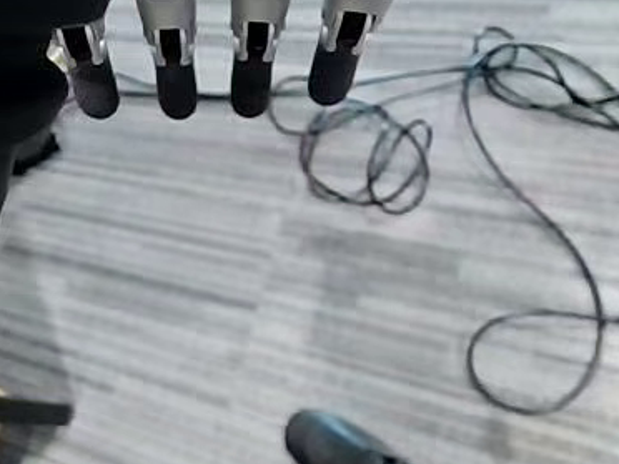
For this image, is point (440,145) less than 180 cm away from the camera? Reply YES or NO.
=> YES
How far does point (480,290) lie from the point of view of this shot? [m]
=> 0.646 m
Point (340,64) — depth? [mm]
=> 166 mm
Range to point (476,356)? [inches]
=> 24.4 in
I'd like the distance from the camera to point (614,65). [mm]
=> 731 mm
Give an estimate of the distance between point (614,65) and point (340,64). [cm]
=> 69.5 cm
